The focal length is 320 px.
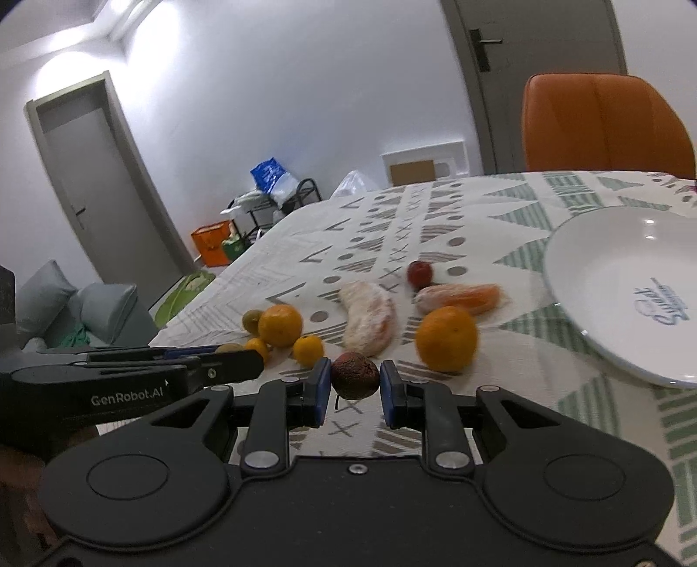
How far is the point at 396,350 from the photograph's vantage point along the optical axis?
23.8cm

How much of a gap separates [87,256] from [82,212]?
0.333m

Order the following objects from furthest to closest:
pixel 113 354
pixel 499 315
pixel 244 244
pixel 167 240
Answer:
pixel 167 240
pixel 244 244
pixel 499 315
pixel 113 354

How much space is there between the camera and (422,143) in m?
1.573

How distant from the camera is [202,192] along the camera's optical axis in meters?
2.274

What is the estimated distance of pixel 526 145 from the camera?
21.54 inches

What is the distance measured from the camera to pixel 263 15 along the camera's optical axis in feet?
4.328

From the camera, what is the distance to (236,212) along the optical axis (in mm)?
1971

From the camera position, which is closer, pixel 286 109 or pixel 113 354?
pixel 113 354

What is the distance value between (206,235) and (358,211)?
2.223 meters

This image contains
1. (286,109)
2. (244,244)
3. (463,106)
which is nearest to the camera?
(463,106)

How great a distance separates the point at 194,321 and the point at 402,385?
1.124 ft

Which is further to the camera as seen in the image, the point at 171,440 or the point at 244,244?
the point at 244,244

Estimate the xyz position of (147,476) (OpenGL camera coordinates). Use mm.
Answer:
(-39, -35, -43)

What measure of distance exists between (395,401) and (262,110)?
2.072 m

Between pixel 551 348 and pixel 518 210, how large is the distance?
209 mm

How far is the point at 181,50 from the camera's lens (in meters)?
1.549

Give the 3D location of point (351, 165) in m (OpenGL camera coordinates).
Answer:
(-0.036, 0.706, -1.787)

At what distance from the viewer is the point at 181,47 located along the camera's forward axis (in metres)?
1.535

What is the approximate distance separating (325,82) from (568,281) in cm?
176.2

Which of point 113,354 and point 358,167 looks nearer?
point 113,354

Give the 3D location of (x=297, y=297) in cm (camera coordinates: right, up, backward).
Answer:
(-6.2, -1.0, -32.8)

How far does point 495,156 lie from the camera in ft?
4.806
